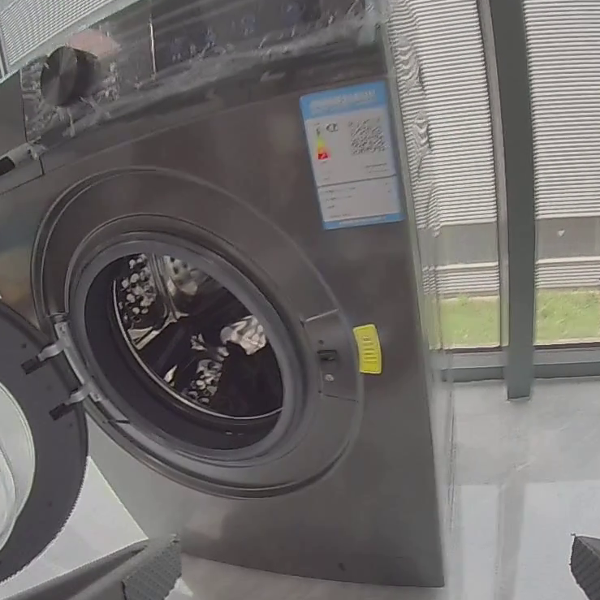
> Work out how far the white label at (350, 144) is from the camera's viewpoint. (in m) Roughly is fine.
The distance between the lens and the white label at (350, 144) is 0.31 m.
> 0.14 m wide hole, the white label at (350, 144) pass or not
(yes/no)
yes
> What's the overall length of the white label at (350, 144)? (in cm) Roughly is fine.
The real-world length of the white label at (350, 144) comes to approximately 11 cm.
